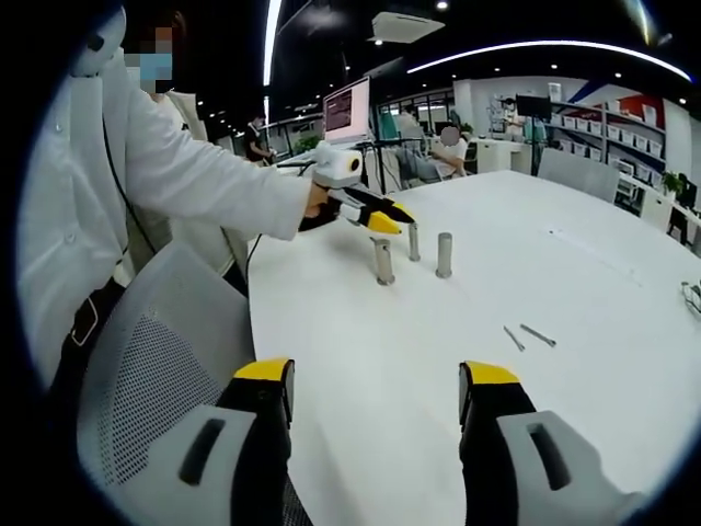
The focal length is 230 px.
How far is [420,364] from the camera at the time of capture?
0.701ft

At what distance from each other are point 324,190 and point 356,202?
61 mm

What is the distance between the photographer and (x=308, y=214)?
396 millimetres

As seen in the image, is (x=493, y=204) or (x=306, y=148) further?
(x=306, y=148)

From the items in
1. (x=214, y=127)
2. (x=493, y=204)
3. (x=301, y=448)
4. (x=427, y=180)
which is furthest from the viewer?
(x=214, y=127)

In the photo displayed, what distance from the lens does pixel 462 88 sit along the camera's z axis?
3986 mm

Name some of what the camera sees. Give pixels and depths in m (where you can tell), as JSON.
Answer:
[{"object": "pins", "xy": [414, 251], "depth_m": 0.370}, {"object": "mesh chair", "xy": [144, 361]}]

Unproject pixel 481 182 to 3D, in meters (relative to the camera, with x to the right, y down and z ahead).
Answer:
(0.442, -0.311, 0.759)

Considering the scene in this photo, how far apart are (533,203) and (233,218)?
0.758 metres

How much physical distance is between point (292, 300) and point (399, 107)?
236.50 inches

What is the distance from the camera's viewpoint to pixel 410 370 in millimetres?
209

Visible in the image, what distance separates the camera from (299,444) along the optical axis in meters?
0.153

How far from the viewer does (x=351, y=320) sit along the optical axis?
28.2 centimetres

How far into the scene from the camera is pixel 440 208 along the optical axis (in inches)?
22.12

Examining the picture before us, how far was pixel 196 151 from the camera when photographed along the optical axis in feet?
0.859

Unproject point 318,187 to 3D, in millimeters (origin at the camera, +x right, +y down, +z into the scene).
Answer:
(-78, -130, 373)

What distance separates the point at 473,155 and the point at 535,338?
3.961m

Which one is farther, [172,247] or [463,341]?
[172,247]
